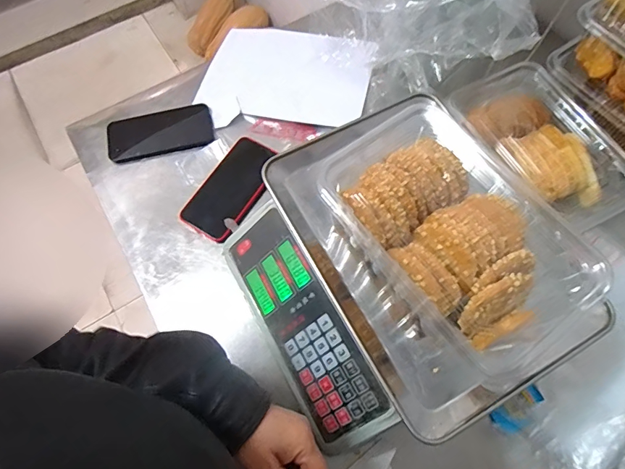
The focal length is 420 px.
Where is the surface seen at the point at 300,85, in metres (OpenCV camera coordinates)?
(-0.020, -0.252, 0.702)

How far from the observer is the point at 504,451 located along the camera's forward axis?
481mm

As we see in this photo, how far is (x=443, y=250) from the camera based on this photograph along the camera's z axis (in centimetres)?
38.5

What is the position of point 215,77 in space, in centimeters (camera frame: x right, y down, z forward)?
(-16.3, -26.3, 69.2)

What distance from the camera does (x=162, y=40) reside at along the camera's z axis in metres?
1.79

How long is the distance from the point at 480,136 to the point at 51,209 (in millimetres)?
1737

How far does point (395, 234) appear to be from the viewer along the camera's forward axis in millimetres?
394

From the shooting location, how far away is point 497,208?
15.52 inches

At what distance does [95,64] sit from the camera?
5.673 ft

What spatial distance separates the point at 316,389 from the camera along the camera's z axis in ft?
1.52

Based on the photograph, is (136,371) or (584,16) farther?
(584,16)

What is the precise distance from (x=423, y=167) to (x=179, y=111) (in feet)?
1.41

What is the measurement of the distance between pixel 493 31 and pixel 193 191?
17.19 inches

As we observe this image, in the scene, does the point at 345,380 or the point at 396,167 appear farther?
the point at 345,380

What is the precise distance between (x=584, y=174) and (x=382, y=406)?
392 millimetres

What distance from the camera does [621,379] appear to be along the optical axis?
0.49m

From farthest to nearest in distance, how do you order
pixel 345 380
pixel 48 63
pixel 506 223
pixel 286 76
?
pixel 48 63, pixel 286 76, pixel 345 380, pixel 506 223

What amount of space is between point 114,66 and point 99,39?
135 millimetres

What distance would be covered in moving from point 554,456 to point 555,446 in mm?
11

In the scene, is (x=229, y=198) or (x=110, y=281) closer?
(x=229, y=198)

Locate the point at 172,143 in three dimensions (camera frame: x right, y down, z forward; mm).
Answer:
(-215, -140, 639)

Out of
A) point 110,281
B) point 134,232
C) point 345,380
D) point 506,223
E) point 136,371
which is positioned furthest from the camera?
point 110,281

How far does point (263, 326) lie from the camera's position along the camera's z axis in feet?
1.66
